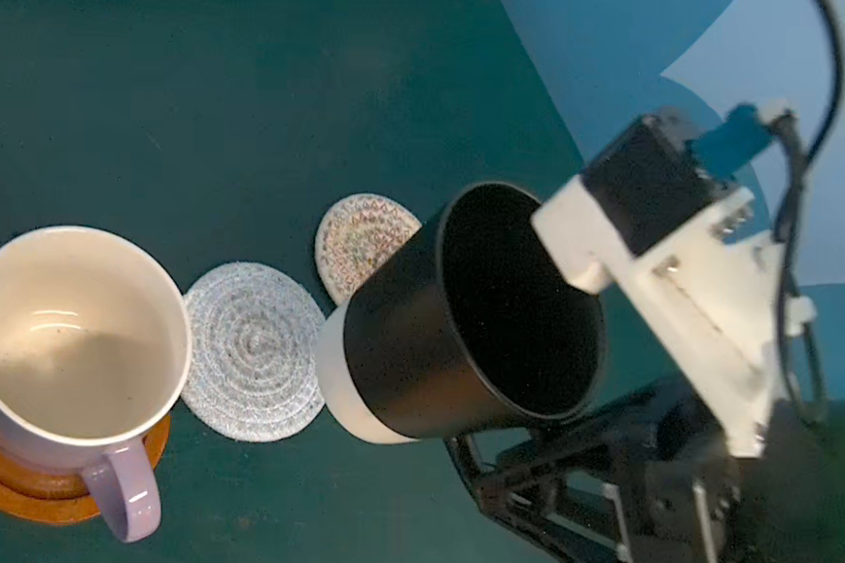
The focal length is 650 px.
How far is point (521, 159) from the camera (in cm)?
57.6
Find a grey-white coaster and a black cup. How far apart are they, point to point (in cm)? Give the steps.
Grey-white coaster: pixel (255, 394), depth ≈ 38.1 cm
Black cup: pixel (456, 350), depth ≈ 23.3 cm
Offset across the image ≈ 9.3 cm
Depth offset = 38.1 − 23.3 = 14.8 cm
Straight-line distance = √(offset across the image² + depth offset²) = √(9.3² + 14.8²) = 17.5 cm
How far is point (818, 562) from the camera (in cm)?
17.2
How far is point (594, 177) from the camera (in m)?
0.189
